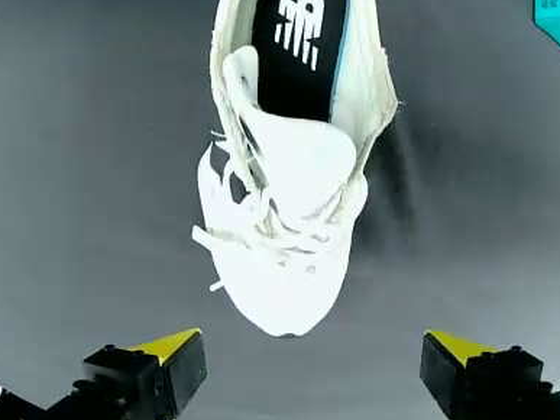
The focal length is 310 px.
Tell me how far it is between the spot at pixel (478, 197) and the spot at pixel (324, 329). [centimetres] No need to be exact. around 20 cm
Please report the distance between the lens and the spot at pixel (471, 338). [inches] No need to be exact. around 12 in
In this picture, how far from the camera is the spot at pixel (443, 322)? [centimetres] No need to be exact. around 29 cm
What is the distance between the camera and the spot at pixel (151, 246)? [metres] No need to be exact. around 0.24 m
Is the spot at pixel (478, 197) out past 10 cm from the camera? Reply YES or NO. YES
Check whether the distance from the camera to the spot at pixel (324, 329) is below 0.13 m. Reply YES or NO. NO
